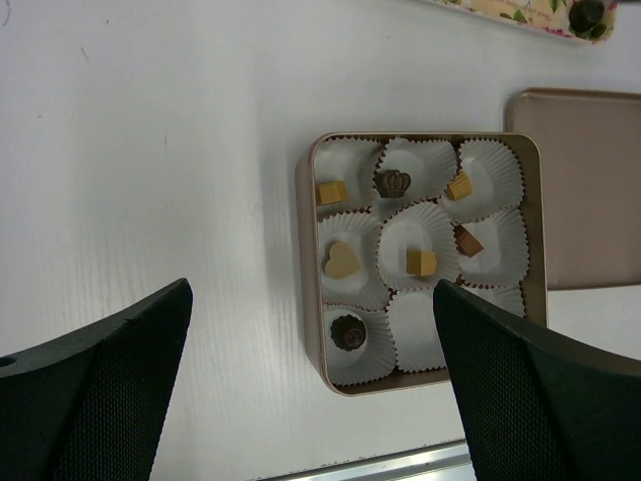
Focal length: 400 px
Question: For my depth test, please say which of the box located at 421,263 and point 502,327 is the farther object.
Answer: the box located at 421,263

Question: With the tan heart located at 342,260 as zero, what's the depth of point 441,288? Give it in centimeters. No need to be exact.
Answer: -17 cm

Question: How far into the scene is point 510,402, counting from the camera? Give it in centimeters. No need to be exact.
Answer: 9 cm

